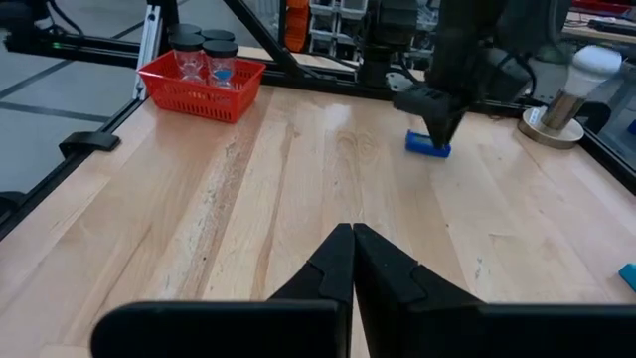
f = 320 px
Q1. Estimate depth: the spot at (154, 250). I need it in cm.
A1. 29.0

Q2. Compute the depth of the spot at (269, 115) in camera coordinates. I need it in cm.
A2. 50.2

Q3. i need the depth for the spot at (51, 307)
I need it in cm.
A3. 24.0

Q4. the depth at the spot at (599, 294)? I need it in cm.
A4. 31.1

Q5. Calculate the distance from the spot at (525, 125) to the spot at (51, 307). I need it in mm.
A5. 663

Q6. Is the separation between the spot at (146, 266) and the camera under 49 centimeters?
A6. Yes.

